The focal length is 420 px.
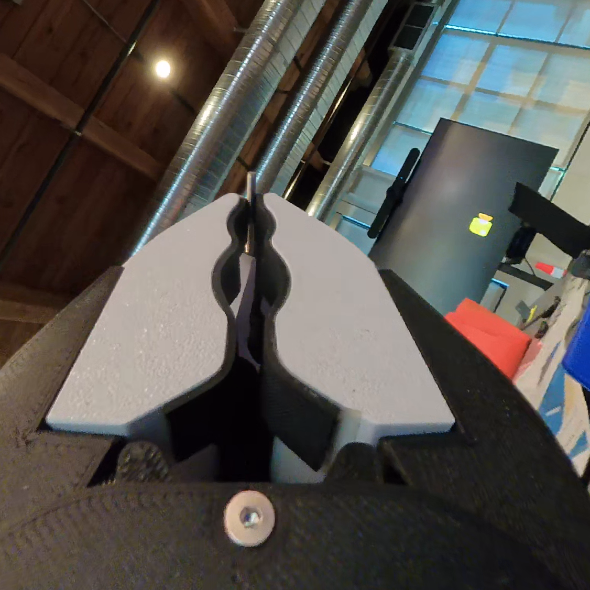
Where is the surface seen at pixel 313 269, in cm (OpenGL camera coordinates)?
(0.3, 0.8, -9.7)

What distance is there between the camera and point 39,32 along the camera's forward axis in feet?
6.711

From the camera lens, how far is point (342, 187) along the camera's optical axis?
16.109 ft

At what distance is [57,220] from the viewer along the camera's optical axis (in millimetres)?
2777

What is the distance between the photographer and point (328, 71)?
347.9 cm

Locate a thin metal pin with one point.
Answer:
(250, 187)

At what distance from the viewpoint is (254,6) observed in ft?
10.790

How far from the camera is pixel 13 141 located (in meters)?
2.245

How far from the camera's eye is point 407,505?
5.8 cm

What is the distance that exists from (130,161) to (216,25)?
120.5cm

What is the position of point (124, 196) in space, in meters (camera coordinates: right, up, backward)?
(-1.378, 0.819, -3.148)

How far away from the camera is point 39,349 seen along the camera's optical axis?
73mm

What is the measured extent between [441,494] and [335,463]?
14mm
